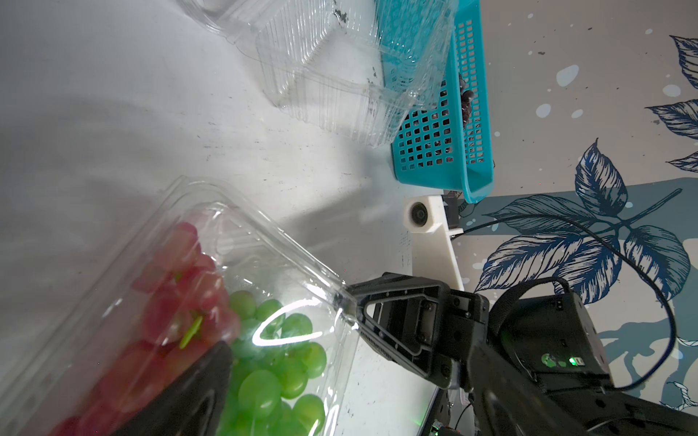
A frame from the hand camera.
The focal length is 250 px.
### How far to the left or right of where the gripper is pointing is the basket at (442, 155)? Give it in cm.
11.8 centimeters right.

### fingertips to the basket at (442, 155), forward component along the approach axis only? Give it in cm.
24.1 centimeters.

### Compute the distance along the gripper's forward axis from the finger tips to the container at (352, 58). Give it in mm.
283 millimeters.

